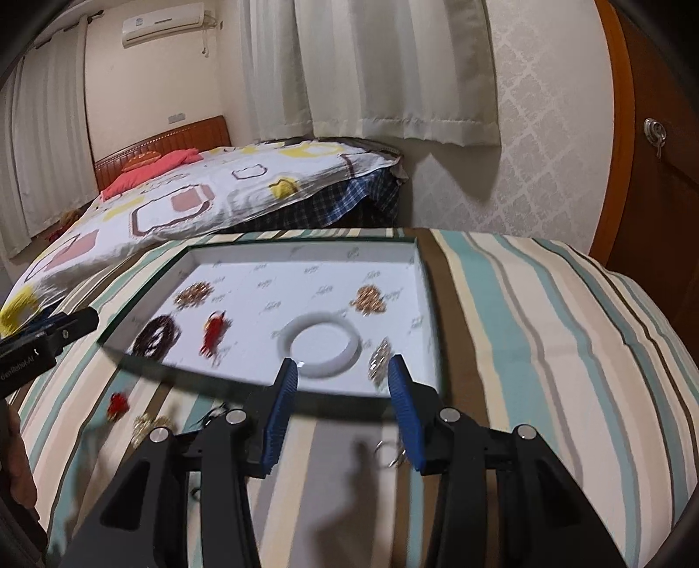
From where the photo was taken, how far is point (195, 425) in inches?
6.71

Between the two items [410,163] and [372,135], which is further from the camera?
[410,163]

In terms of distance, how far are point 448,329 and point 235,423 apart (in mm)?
208

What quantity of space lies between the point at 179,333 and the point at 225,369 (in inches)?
3.54

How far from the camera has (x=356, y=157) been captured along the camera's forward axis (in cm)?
82.6

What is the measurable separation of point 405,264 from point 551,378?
21.4cm

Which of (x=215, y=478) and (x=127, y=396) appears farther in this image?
(x=127, y=396)

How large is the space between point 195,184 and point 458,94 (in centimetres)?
82.8

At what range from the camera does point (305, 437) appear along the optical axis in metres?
0.166

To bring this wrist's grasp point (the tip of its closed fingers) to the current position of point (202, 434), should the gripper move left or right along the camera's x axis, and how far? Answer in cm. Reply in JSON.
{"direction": "left", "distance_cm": 4.1}

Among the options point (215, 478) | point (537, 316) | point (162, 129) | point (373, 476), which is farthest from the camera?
point (162, 129)

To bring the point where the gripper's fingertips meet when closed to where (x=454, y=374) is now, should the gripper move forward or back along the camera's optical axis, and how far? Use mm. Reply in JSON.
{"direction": "forward", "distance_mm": 64}

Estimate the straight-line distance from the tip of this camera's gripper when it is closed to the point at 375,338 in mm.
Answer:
108

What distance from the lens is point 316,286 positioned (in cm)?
30.1

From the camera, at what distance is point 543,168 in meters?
0.509

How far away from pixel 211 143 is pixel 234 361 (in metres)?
2.720

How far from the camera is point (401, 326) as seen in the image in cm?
24.2

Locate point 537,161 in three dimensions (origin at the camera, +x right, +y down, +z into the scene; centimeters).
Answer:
(54.1, -38.0, 51.3)

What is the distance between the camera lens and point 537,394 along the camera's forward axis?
16.3 centimetres

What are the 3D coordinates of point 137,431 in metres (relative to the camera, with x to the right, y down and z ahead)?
(-0.162, 0.105, 0.148)

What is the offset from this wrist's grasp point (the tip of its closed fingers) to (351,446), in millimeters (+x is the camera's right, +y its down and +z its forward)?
(6, 60, 29)

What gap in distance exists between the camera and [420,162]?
0.838 metres

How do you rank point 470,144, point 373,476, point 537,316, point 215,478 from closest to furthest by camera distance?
1. point 215,478
2. point 373,476
3. point 537,316
4. point 470,144

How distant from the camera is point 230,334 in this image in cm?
24.9

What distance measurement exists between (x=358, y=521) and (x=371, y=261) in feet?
0.914

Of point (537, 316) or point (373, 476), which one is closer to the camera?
point (373, 476)

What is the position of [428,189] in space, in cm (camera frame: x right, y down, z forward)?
(31.7, -39.9, 87.3)
